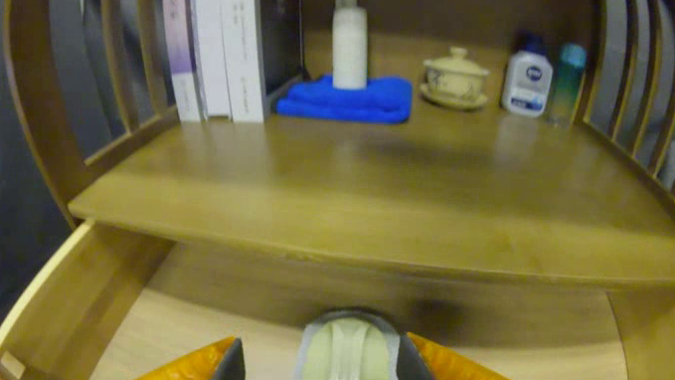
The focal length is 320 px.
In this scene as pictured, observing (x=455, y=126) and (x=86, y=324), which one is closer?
(x=86, y=324)

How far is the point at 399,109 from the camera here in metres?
0.292

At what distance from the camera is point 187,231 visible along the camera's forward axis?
0.507 feet

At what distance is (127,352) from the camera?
0.185m

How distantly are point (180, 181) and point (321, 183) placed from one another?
97 mm

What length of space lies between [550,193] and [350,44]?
28.4 centimetres

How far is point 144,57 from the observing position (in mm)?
246

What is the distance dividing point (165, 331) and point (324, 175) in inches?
7.68

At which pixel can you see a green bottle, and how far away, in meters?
(565,85), 0.311 meters

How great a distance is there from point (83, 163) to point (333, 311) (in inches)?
9.59

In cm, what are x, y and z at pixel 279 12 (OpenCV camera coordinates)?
(-6.2, -23.0, 30.1)

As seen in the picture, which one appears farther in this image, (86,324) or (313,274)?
(313,274)

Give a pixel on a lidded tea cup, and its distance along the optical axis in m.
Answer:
(455, 79), 0.320 m

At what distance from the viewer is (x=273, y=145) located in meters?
0.244

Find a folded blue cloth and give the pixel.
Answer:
[345,100]

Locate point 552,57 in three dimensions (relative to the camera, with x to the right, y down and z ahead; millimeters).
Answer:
(291, -215, 323)

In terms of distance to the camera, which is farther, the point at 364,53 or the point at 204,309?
the point at 364,53

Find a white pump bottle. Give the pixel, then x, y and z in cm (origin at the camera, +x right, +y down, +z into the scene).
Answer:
(348, 38), at (1.4, -20.5, 33.6)

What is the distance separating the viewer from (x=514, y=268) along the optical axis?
0.126 m

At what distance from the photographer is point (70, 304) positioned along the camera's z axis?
0.153m

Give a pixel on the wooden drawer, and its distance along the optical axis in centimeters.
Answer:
(73, 304), 15.6 centimeters

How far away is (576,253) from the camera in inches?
5.16
